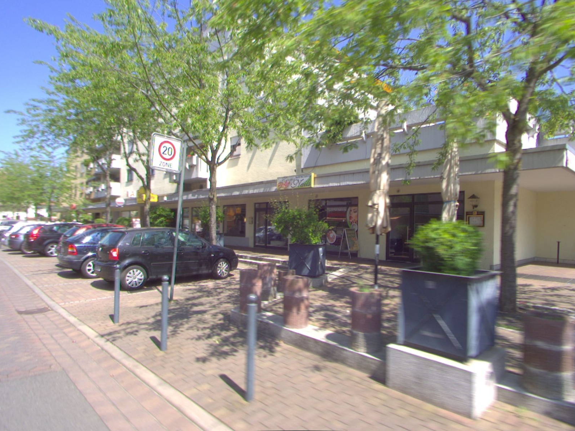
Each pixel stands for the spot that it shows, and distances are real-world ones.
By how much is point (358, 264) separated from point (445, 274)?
8.73 meters

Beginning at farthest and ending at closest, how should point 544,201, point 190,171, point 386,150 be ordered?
point 190,171 > point 544,201 > point 386,150

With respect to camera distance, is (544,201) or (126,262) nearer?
(126,262)

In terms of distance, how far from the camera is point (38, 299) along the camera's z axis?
779 centimetres

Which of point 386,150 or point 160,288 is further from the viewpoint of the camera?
point 160,288

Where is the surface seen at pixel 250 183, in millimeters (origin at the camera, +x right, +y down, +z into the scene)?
(-1710, -1425, 16415)

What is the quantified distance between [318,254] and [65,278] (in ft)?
24.1

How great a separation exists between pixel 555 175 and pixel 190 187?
21.4m

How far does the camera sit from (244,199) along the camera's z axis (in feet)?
67.1

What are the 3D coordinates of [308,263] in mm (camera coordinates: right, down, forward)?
(452, 993, 7639)

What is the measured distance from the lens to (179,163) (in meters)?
7.23

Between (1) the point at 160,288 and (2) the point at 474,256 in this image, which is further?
(1) the point at 160,288

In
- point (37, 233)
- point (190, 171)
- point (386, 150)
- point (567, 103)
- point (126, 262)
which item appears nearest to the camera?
point (567, 103)

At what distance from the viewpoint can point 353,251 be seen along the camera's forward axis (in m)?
14.5

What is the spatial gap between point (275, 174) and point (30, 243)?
11.4 meters

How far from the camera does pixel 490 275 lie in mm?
3199

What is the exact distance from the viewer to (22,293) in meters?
8.36

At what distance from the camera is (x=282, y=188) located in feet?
47.7

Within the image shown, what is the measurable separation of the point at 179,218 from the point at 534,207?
25342 millimetres

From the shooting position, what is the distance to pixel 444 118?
3.56 meters

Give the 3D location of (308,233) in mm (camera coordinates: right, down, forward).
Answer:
(486, 409, 8006)

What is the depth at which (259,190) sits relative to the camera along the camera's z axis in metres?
15.9

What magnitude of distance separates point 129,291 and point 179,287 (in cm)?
114
